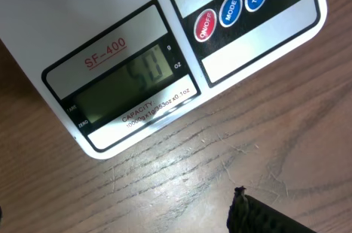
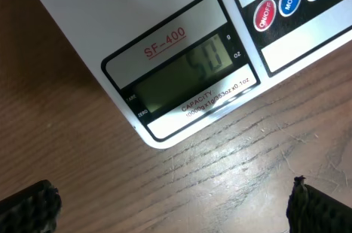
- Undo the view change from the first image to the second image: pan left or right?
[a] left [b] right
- [b] right
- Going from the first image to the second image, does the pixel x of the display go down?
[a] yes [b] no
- [b] no
